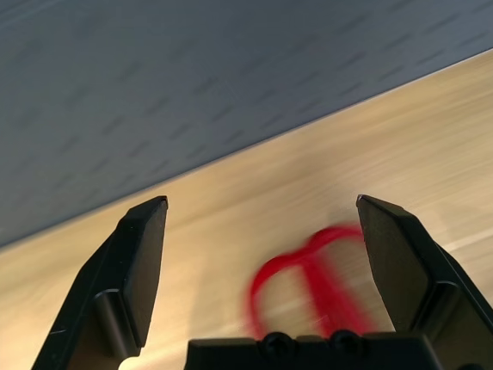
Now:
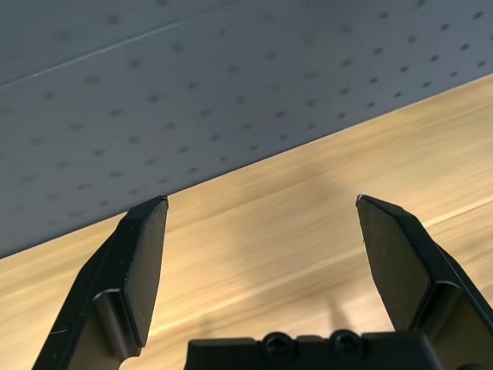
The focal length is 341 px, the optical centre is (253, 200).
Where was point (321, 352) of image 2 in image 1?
on the gripper
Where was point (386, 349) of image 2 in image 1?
on the gripper
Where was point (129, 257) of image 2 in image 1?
on the gripper
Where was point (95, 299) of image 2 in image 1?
on the gripper
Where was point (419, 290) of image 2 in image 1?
on the gripper
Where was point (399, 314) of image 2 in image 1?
on the gripper
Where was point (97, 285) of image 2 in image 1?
on the gripper
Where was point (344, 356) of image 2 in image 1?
on the gripper
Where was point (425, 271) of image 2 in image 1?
on the gripper
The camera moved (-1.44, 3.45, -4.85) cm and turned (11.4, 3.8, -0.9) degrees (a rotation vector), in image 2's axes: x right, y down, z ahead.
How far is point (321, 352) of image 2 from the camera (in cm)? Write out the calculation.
In image 1: it moves with the camera, so can't triangulate
Depth by eye: about 6.1 cm
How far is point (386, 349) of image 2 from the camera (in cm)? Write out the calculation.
In image 1: it moves with the camera, so can't triangulate
Depth by eye: about 6.0 cm
